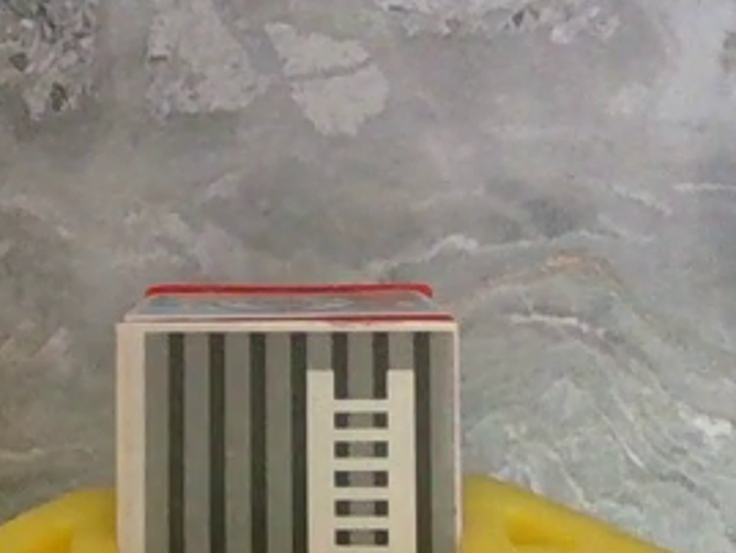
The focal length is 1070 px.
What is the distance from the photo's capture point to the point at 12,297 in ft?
0.43

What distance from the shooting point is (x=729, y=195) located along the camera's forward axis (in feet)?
0.45

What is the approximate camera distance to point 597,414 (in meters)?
0.14

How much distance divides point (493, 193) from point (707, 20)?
0.04 meters

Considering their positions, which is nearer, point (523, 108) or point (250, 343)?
point (250, 343)

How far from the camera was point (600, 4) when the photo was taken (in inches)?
5.30

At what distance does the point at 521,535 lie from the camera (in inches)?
3.39

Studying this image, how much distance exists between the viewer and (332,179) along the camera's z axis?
13.3cm

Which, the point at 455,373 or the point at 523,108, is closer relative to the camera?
the point at 455,373

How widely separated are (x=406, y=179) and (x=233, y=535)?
0.07 meters

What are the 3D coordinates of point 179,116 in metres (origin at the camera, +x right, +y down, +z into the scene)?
(-0.024, -0.020, 0.131)

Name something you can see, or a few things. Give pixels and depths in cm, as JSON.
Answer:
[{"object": "grey-topped truck", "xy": [288, 507], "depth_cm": 7.8}]

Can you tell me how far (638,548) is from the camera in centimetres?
8.3

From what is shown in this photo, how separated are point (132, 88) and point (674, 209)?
6.9 centimetres

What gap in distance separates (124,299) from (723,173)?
0.08 m

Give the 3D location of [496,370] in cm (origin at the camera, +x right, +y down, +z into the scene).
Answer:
(1.5, 1.1, 13.5)

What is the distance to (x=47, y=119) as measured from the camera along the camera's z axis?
13.0 cm
